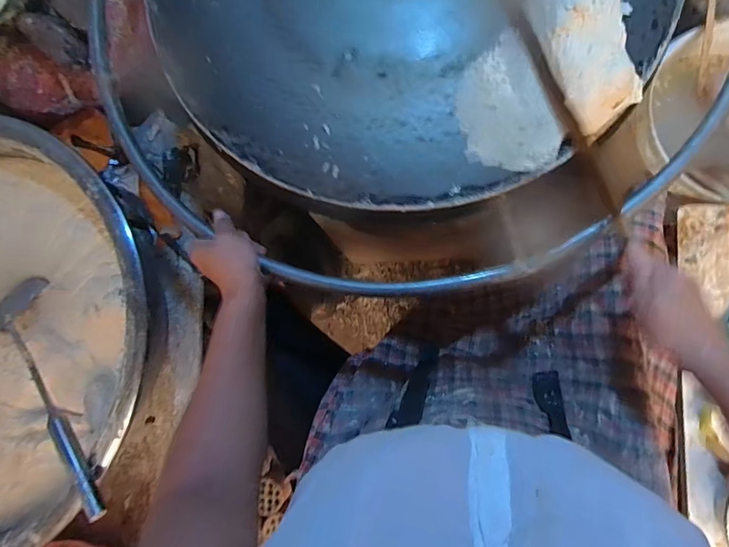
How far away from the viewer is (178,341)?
2.396ft

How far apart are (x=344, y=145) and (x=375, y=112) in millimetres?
53

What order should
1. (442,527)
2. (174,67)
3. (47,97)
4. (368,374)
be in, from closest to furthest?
1. (442,527)
2. (174,67)
3. (368,374)
4. (47,97)

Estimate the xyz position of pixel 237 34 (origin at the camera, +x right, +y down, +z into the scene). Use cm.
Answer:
(-15.5, -29.4, 51.3)

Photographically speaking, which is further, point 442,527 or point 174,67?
point 174,67

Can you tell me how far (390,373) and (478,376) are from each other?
13.1 centimetres

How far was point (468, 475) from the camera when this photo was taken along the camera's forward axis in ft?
0.918

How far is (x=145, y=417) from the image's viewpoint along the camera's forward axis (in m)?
0.726

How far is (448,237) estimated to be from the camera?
4.184 ft

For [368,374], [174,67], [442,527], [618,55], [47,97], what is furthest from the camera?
[47,97]

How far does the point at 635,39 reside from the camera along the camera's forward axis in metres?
0.439

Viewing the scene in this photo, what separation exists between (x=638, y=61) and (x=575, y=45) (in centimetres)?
10.2

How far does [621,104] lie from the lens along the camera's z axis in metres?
0.414

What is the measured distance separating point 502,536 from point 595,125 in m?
0.382

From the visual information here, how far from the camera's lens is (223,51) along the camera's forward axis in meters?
0.510

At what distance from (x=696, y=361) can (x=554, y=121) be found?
0.882ft

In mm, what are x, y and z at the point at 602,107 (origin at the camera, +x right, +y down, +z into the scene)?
(242, -168, 408)

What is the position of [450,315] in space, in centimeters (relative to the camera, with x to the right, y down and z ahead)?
(14.9, 7.1, 72.4)

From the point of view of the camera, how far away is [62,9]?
718 millimetres

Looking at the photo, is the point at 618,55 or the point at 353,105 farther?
the point at 353,105

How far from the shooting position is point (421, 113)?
47.0 cm

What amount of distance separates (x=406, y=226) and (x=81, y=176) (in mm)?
872
